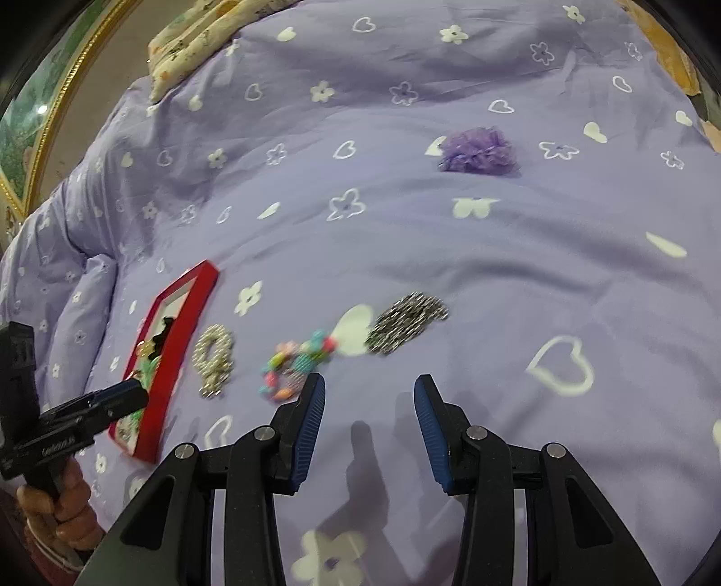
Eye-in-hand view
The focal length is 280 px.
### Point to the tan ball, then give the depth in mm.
I can't tell, because I don't see any tan ball.

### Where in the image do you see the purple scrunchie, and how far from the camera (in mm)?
(476, 152), 212 millimeters

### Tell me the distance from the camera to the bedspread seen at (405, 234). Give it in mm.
218 millimeters from the camera.

